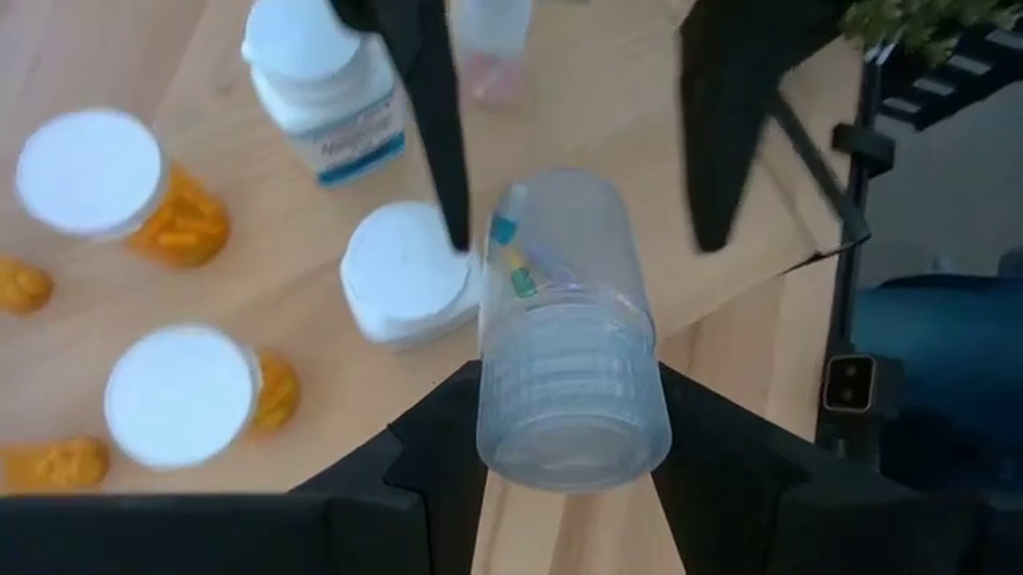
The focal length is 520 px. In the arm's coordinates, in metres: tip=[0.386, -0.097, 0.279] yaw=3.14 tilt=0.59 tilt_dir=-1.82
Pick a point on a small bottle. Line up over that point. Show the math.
Small bottle: pixel (104, 189)
Where the gripper would land: (563, 382)
Error right in the image ≈ -0.140 m
Error up in the image ≈ 0.068 m
Image right, in the arm's axes = (cos(yaw), sin(yaw)) = (cos(3.14), sin(3.14)) = (-1.000, 0.002)
Image up, in the arm's axes = (-sin(yaw), cos(yaw)) = (-0.002, -1.000)
Move = error right × image right + error up × image up = -0.140 × (-1.000, 0.002) + 0.068 × (-0.002, -1.000) = (0.140, -0.068) m
Target = tip + move = (0.386, -0.097) + (0.140, -0.068) = (0.526, -0.165) m
Length of the move = √(0.140² + (-0.068)²) = 0.156 m
Lined up before the move (within 0.02 m)? 0.156 ≥ 0.02, so no
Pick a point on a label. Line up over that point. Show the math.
Label: pixel (346, 149)
Where the gripper would land: (563, 382)
Error right in the image ≈ -0.067 m
Error up in the image ≈ 0.102 m
Image right, in the arm's axes = (cos(yaw), sin(yaw)) = (cos(3.14), sin(3.14)) = (-1.000, 0.002)
Image up, in the arm's axes = (-sin(yaw), cos(yaw)) = (-0.002, -1.000)
Move = error right × image right + error up × image up = -0.067 × (-1.000, 0.002) + 0.102 × (-0.002, -1.000) = (0.067, -0.102) m
Target = tip + move = (0.386, -0.097) + (0.067, -0.102) = (0.453, -0.199) m
Length of the move = √(0.067² + (-0.102)²) = 0.122 m
Lined up before the move (within 0.02 m)? 0.122 ≥ 0.02, so no
